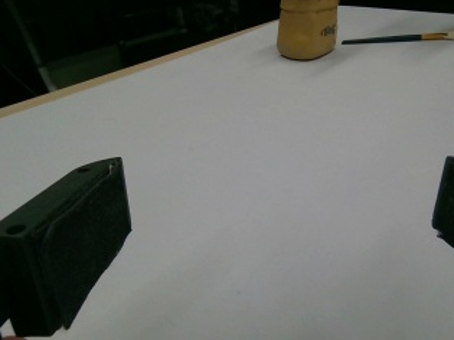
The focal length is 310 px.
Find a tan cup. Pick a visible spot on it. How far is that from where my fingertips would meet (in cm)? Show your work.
Where the fingertips would meet: at (287, 172), depth ≈ 11.2 cm
Tan cup: at (309, 10), depth ≈ 37.8 cm
Forward = object depth − fingertip depth = 37.8 − 11.2 = 26.6 cm
Right of the fingertips ≈ 5.0 cm
Down from the fingertips ≈ -19.2 cm
Distance = √(forward² + right² + down²) = √(26.6² + 5.0² + (-19.2)²) = 33.2 cm
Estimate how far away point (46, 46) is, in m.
1.402
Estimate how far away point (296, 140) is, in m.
0.262
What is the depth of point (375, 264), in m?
0.161
